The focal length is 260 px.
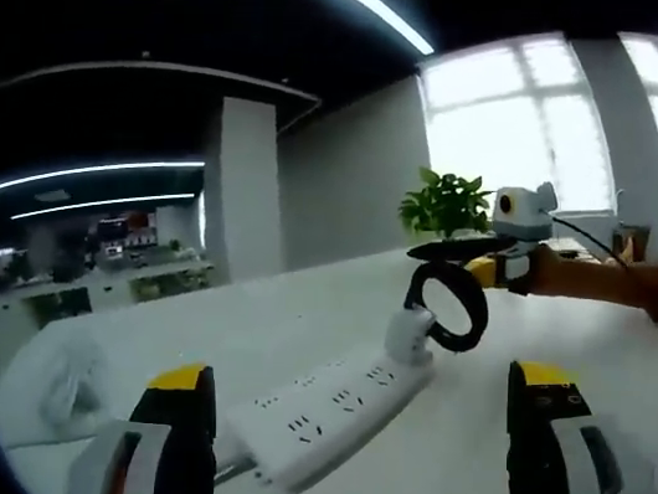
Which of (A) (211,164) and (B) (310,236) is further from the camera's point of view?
(B) (310,236)

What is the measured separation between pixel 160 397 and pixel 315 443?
0.395 ft

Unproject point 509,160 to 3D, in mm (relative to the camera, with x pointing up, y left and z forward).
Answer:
(750, -1525, 1777)

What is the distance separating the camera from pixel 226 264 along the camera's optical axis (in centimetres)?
257.4

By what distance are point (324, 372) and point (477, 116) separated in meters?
2.52

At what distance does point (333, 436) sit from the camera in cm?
15.2

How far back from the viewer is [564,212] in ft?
4.86

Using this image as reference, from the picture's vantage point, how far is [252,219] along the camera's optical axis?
9.099 ft

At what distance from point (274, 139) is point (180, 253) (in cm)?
201.7

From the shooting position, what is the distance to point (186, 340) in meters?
0.41

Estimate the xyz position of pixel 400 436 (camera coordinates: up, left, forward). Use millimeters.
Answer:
(-150, -52, 163)

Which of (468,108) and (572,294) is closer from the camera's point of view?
(572,294)

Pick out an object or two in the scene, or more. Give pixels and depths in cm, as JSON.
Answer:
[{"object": "chunky white column", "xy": [248, 190], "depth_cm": 274.7}, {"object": "leafy potted plant", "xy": [446, 202], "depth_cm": 85.2}]

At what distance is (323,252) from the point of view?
3436mm

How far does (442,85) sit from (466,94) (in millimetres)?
286

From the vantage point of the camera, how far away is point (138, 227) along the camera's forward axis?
3.70 m

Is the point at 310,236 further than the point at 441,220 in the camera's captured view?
Yes

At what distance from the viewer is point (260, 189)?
111.63 inches
